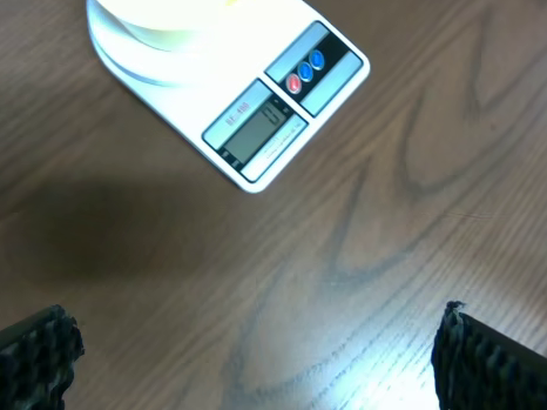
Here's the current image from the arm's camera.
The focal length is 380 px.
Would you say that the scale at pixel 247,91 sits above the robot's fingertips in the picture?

yes

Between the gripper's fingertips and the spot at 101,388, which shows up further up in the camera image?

the gripper's fingertips

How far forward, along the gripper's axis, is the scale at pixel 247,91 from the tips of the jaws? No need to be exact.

9 inches

